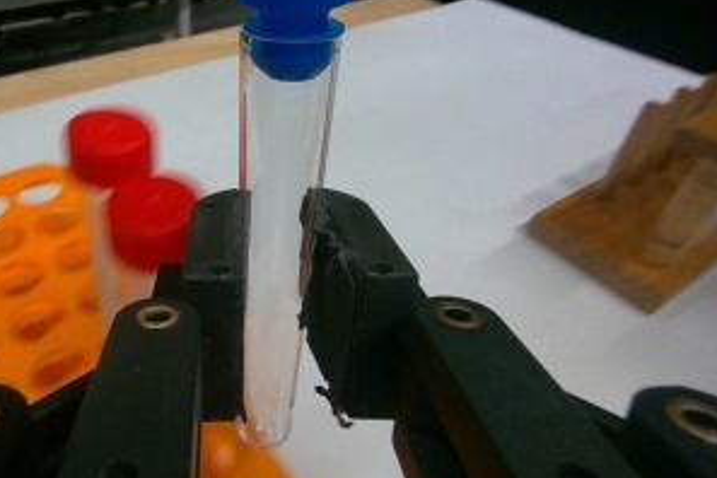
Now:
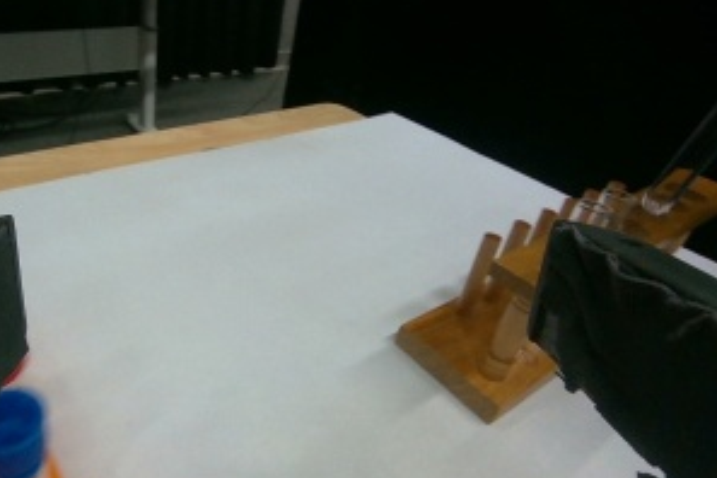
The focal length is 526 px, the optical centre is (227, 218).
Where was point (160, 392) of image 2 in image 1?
hidden
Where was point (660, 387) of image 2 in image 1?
on the gripper
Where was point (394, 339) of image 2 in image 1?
[526, 229]
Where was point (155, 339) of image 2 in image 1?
hidden
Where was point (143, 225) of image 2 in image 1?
[227, 123]
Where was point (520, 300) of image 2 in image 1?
[710, 172]
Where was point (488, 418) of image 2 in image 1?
[649, 309]
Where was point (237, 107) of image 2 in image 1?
hidden
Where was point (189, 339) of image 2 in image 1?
hidden
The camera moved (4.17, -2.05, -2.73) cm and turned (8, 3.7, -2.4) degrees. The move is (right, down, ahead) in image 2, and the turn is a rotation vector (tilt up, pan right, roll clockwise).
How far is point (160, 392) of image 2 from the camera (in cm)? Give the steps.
Match in image 1: hidden, so can't triangulate
Depth by eye ~ 27.0 cm
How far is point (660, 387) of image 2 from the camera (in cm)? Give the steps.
Match in image 1: it moves with the camera, so can't triangulate
Depth by eye ~ 6.5 cm
